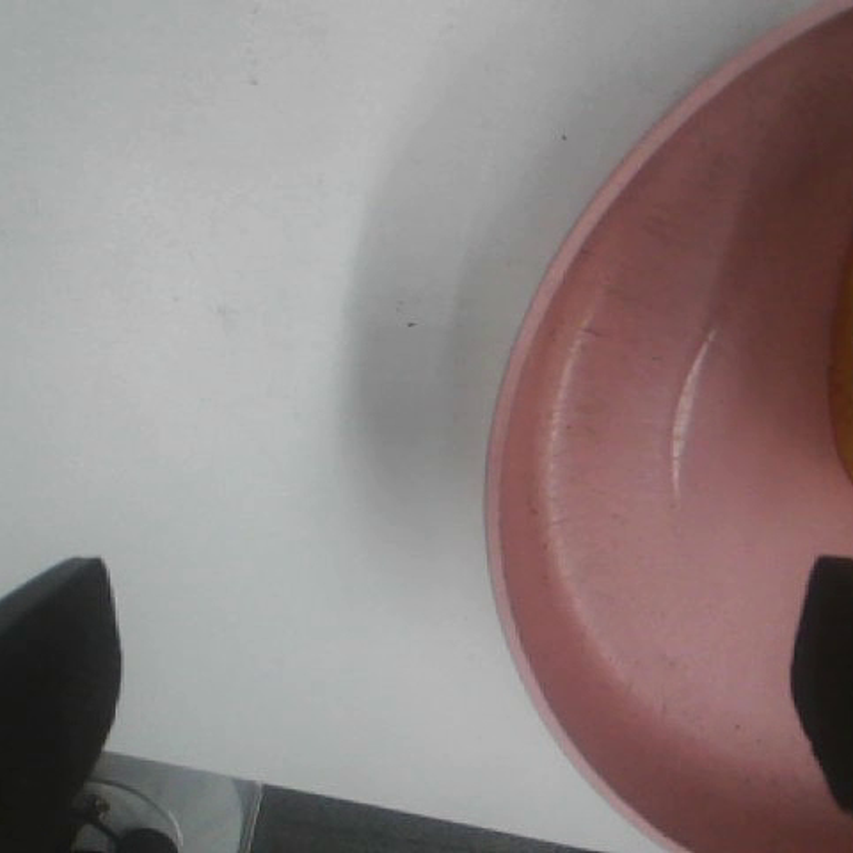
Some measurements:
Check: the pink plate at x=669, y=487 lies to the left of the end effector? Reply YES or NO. NO.
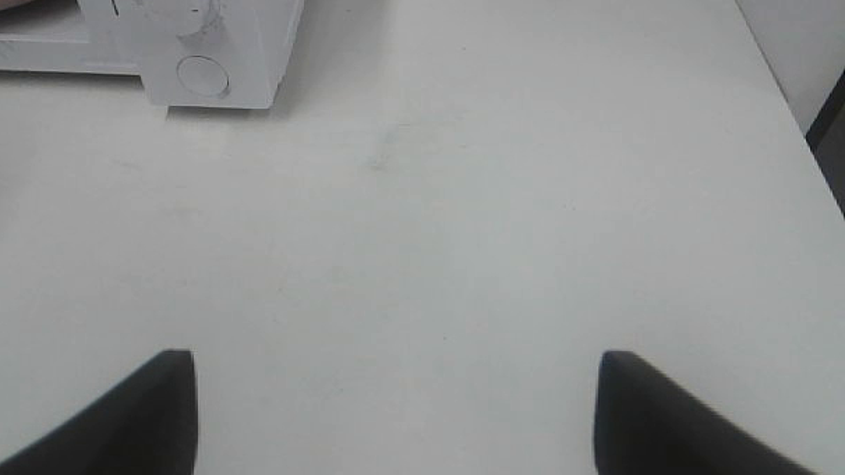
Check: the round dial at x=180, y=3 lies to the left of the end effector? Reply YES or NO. YES.
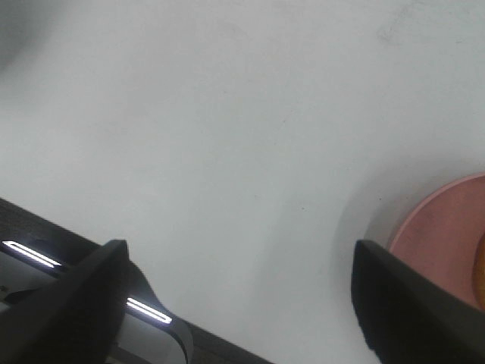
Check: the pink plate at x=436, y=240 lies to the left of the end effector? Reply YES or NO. NO.
